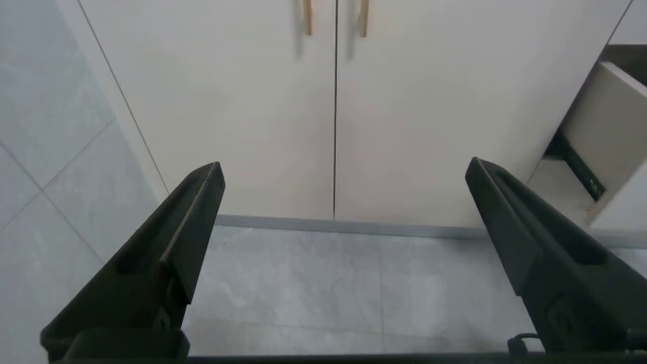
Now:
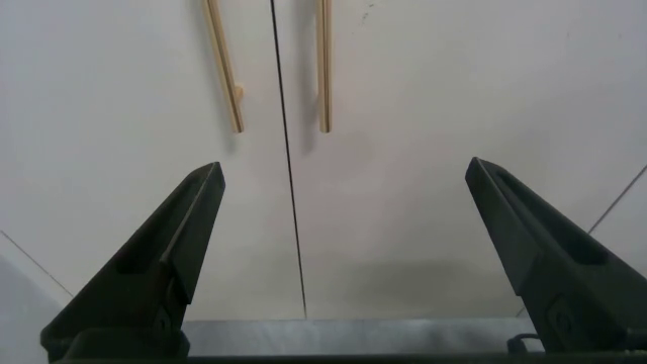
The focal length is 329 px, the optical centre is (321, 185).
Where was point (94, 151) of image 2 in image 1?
[220, 49]
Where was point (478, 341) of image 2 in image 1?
[469, 254]
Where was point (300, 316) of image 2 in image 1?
[330, 212]
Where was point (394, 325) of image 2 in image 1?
[402, 240]
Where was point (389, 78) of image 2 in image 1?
[400, 2]
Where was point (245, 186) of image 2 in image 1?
[307, 80]
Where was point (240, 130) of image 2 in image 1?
[309, 33]
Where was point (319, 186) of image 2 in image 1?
[354, 82]
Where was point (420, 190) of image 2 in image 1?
[419, 87]
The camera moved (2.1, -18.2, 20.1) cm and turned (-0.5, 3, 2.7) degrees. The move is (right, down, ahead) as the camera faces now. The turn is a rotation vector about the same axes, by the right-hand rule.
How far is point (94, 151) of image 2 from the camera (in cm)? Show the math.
Match in image 1: (220, 49)
Lens distortion: small
Without the rotation = (220, 49) rotated by (0.5, -3, -2.7) degrees = (194, 49)
Shift in y = 49 - 151 = -102 px
Pixels from centre = 49 - 185 = -136 px
Depth = (focal length × move down - pixels from centre × move ahead) / shift = (329 × (-18.2) - (-136) × 20.1) / (-102) = (-5987.8 - (-2733.6)) / (-102) = -3254.2 / (-102) = 31.9 cm
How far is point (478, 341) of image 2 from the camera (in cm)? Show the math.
Match in image 1: (469, 254)
Lens distortion: small
Without the rotation = (469, 254) rotated by (0.5, -3, -2.7) degrees = (451, 243)
Shift in y = 243 - 341 = -98 px
Pixels from centre = 243 - 185 = 58 px
Depth = (focal length × move down - pixels from centre × move ahead) / shift = (329 × (-18.2) - 58 × 20.1) / (-98) = (-5987.8 - 1165.8) / (-98) = -7153.6 / (-98) = 73.0 cm
